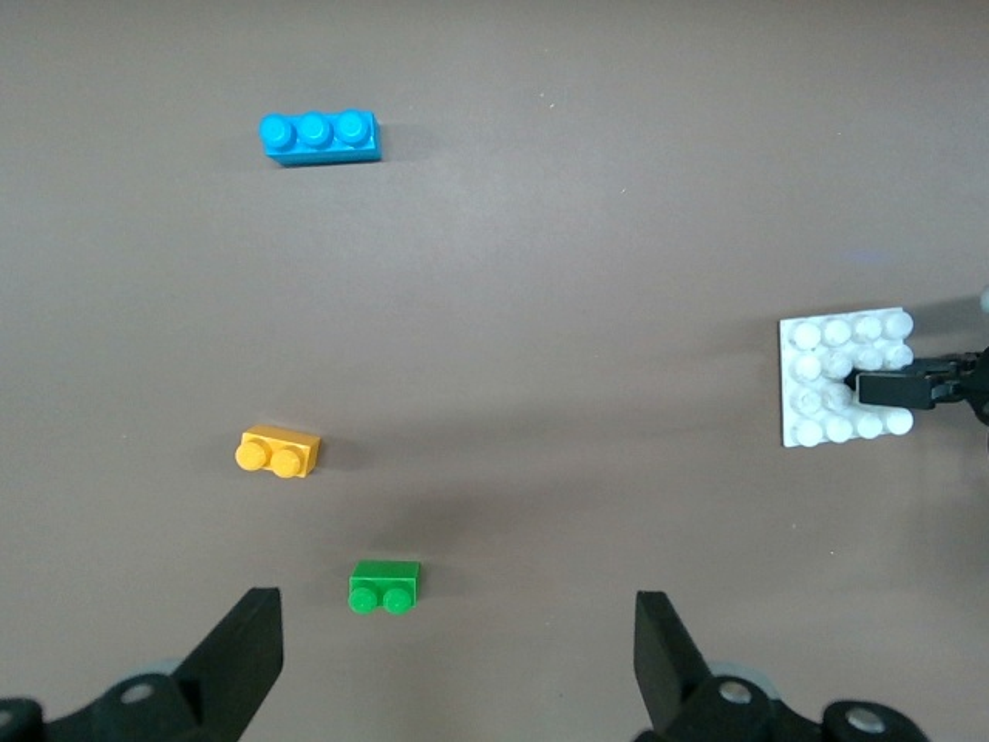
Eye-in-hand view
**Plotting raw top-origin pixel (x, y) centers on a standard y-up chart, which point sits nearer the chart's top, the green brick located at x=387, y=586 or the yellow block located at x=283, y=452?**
The green brick.

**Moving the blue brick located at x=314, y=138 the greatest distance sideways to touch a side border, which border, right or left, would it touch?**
Right.

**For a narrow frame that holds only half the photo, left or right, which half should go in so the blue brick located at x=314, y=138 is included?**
Left.

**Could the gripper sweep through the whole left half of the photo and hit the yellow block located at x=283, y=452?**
Yes.

